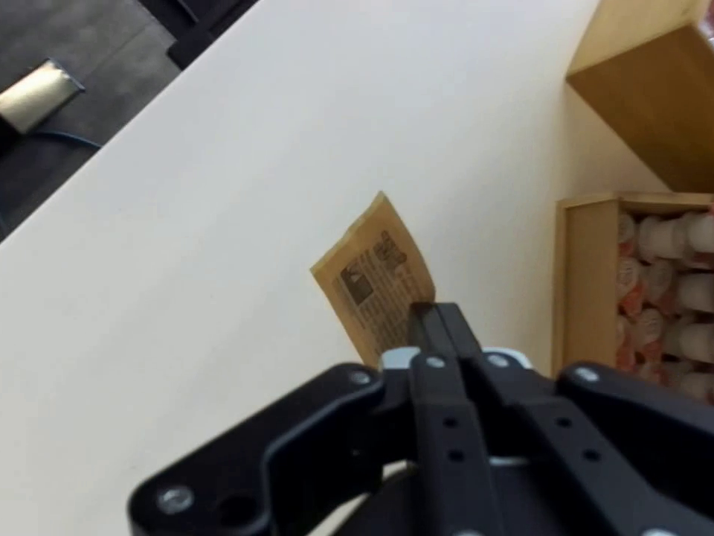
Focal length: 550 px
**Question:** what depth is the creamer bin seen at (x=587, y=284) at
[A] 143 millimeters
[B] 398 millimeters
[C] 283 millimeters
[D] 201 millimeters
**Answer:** B

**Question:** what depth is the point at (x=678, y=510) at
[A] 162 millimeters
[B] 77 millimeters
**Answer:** B

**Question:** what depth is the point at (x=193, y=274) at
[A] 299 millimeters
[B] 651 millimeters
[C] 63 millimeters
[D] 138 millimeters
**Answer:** A

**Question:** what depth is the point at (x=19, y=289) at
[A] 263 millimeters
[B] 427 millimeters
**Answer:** A

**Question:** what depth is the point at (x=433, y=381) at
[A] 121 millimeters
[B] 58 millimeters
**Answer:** A

